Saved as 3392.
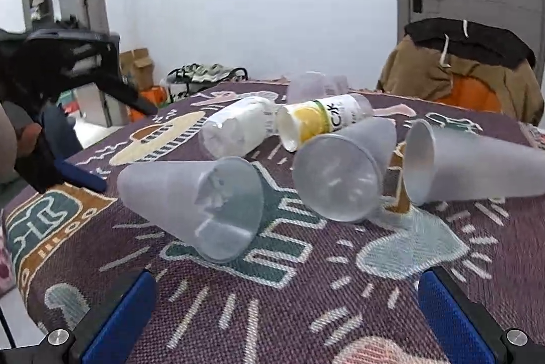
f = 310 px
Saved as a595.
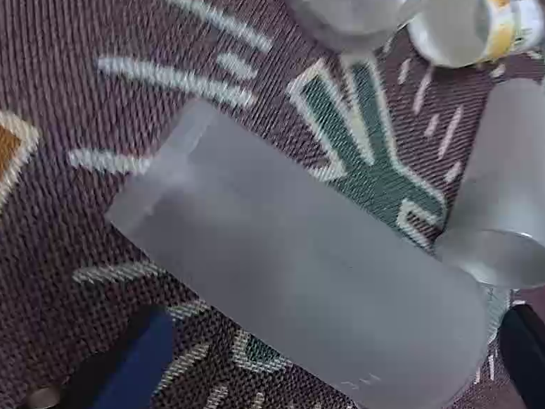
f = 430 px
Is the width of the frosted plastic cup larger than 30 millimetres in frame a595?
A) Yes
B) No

A) Yes

